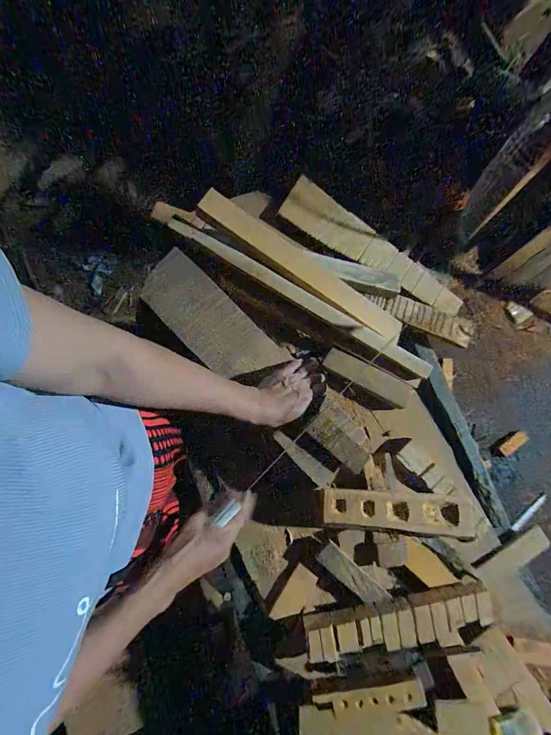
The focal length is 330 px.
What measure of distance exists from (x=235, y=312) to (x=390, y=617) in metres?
0.538

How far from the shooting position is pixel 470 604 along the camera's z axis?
1.690 feet

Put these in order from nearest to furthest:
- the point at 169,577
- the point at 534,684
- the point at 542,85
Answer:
the point at 169,577 < the point at 542,85 < the point at 534,684

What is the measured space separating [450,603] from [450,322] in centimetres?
47.4

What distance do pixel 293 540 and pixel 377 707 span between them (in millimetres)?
244

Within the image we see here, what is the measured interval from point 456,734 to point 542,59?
0.982 m

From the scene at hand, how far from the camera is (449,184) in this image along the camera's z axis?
2.046ft

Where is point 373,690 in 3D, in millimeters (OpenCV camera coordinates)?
(145, 477, 484)

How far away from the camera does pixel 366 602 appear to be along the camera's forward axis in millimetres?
518

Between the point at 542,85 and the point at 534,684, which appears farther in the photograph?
the point at 534,684

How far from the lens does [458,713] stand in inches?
19.57

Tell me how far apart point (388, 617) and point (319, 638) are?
111 mm

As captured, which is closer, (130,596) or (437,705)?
(130,596)

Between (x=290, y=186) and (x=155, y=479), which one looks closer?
(x=155, y=479)

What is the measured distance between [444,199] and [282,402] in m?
0.543

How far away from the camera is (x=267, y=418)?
0.449 metres

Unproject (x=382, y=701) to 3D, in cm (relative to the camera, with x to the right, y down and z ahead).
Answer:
(15.6, 48.7, 47.8)

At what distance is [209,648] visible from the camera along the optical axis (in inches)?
20.46

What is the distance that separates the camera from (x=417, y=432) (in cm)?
60.0

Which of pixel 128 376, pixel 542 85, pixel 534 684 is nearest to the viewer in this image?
pixel 128 376

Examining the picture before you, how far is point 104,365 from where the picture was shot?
0.302m

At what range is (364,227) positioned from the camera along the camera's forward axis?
2.202ft

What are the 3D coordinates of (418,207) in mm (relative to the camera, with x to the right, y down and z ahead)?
(296, -330, 675)
